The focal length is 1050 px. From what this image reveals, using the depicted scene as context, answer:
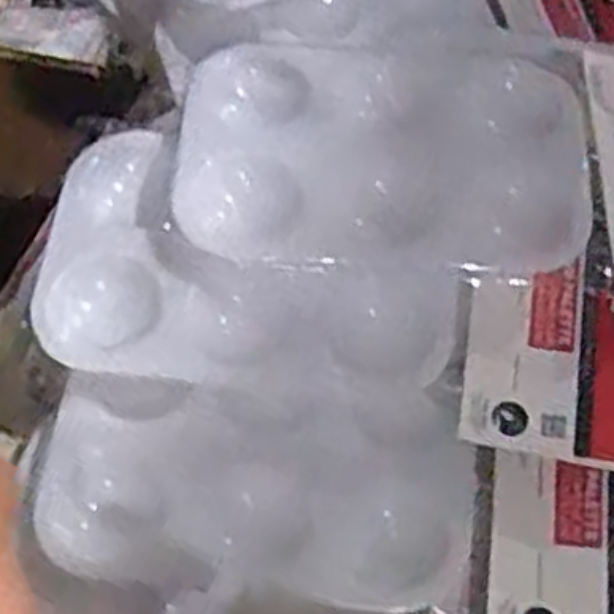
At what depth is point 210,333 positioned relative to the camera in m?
0.31

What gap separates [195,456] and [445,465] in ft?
0.24

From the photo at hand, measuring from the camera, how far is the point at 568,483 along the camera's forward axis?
0.29 m

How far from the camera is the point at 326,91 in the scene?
0.34m

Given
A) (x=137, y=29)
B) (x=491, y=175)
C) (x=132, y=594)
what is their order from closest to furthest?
(x=132, y=594)
(x=491, y=175)
(x=137, y=29)

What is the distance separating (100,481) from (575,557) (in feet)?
0.46

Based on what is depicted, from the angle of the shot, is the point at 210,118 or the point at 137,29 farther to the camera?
the point at 137,29

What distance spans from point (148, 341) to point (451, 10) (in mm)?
166

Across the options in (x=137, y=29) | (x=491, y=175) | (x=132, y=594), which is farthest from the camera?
(x=137, y=29)

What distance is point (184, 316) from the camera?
31.3 centimetres

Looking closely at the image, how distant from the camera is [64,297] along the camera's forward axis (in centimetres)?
31.7

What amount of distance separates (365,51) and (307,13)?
0.03m

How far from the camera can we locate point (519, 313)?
307mm

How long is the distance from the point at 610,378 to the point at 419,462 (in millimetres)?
62

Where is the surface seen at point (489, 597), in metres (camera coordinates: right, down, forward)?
(0.051, 0.082, 0.289)

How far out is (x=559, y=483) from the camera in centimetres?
29.5

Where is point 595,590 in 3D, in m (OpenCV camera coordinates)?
(0.081, 0.080, 0.287)

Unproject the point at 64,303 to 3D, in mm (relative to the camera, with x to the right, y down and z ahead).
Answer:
(-72, -1, 317)

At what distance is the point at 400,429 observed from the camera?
298 mm

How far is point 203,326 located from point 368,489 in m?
0.07

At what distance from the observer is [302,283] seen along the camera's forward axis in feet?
1.01

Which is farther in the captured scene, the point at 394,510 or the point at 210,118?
the point at 210,118

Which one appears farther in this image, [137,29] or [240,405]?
[137,29]
